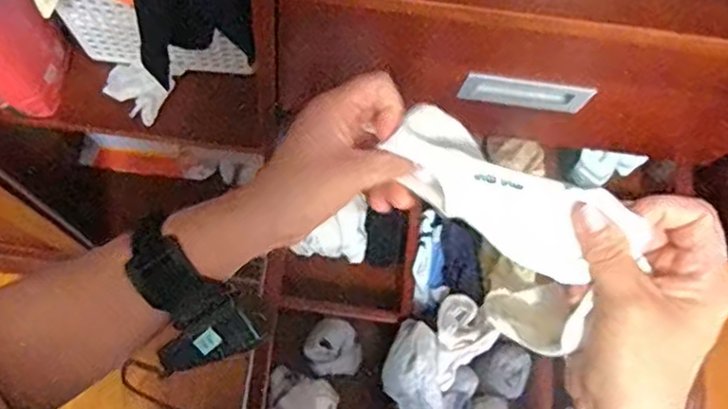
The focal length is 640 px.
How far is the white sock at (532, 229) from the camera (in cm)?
37.2
